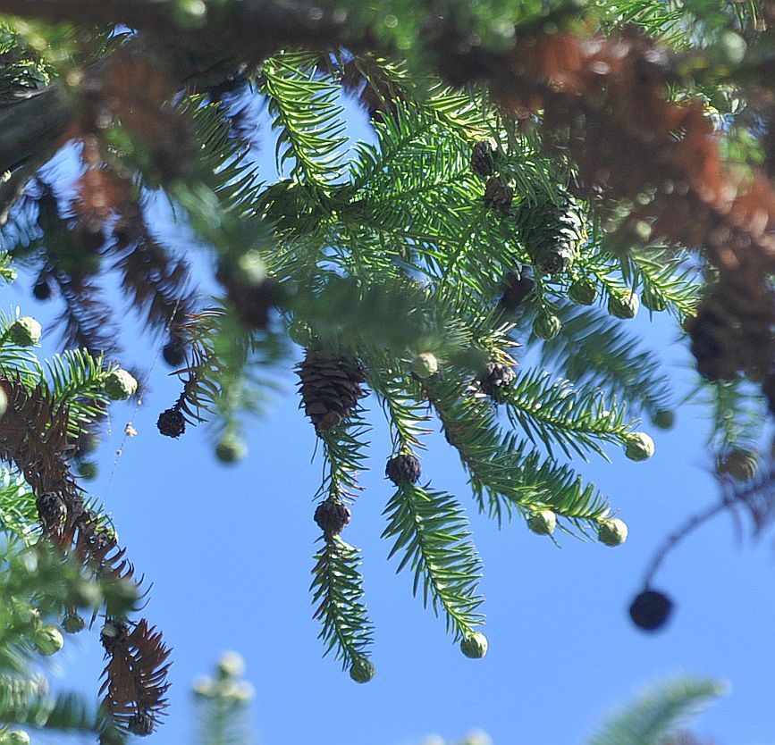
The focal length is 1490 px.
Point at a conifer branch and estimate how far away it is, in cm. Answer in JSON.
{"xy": [509, 463], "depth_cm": 62.1}
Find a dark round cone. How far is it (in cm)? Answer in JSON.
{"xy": [329, 388], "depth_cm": 64.5}
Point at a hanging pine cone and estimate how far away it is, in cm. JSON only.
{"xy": [551, 234], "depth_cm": 61.5}
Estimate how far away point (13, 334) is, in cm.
62.3
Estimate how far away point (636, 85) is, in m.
0.428
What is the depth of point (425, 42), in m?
0.430
